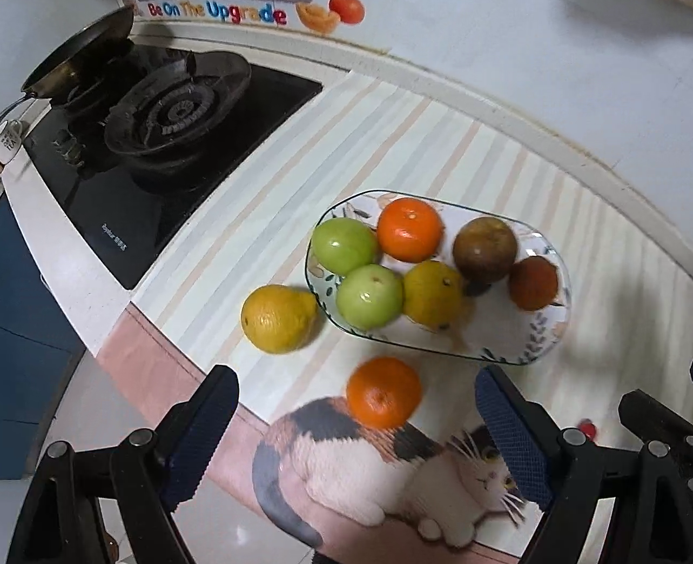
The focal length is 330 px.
Can you tell me which is farther away, the spot at pixel (472, 236) or the spot at pixel (391, 151)? -> The spot at pixel (391, 151)
By what amount is the spot at pixel (545, 225) deeper than the spot at pixel (213, 478), in centimeters? -> 9.0 cm
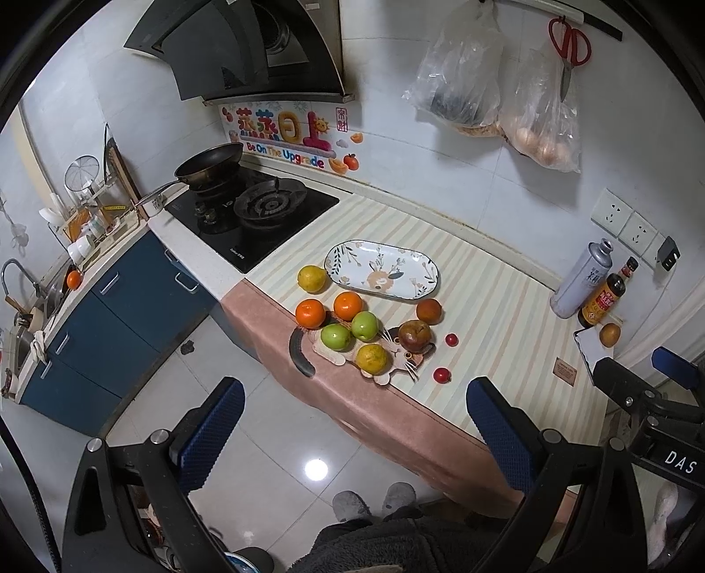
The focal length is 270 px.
Can you tell me which is farther away, the spot at pixel (400, 174) or the spot at pixel (313, 451)? -> The spot at pixel (313, 451)
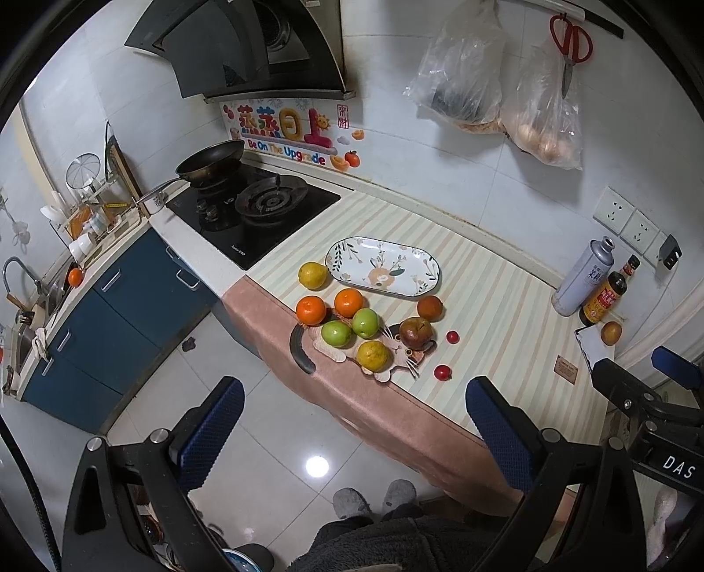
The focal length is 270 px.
Can you tell me which is farther away, the spot at pixel (124, 348) or the spot at pixel (232, 240)? -> The spot at pixel (124, 348)
